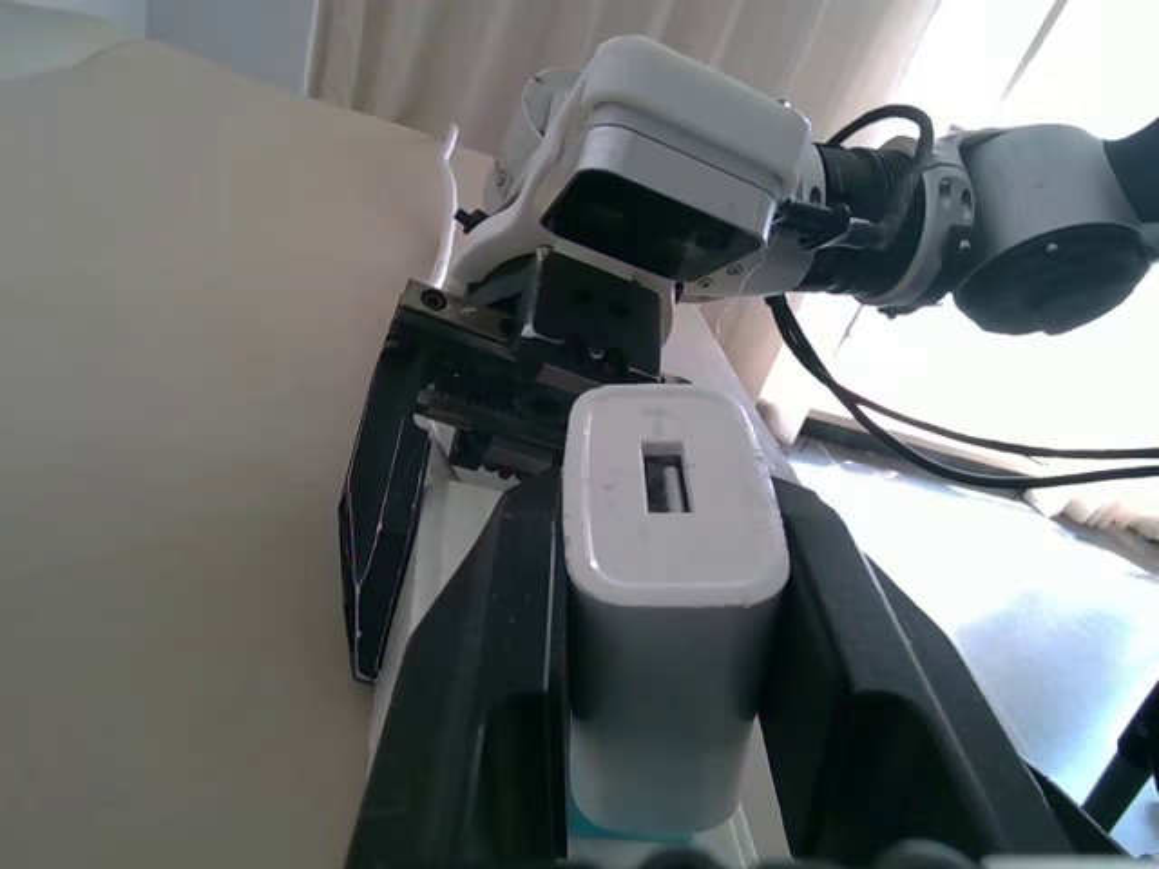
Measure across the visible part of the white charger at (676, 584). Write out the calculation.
True size ≈ 5.6 cm
Opposite edges: (671, 384), (684, 832)
Apparent size = sqrt((684 - 671)^2 + (832 - 384)^2) = 448 px
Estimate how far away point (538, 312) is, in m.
0.162
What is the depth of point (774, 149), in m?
0.137
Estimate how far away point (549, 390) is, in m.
0.174
